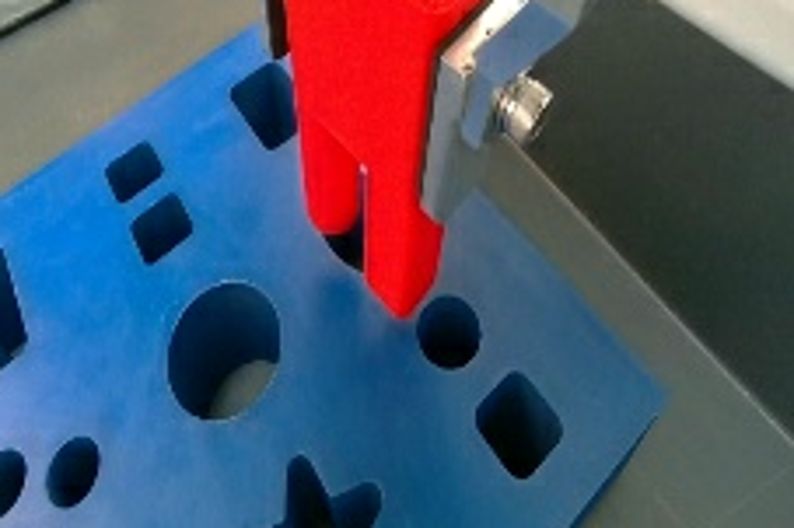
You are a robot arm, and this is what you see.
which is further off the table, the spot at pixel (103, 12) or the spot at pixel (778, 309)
The spot at pixel (778, 309).
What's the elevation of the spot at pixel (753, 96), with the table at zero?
7.4 centimetres.
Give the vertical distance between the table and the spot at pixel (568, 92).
3.4 centimetres.
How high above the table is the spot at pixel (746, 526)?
0.0 centimetres.
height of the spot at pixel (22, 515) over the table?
5.0 centimetres.
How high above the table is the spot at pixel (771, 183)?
5.8 centimetres.
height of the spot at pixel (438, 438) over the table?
5.0 centimetres.
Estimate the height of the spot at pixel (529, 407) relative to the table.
4.0 centimetres.
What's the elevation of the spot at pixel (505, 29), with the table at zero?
16.0 centimetres.
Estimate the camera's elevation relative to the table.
22.6 centimetres.
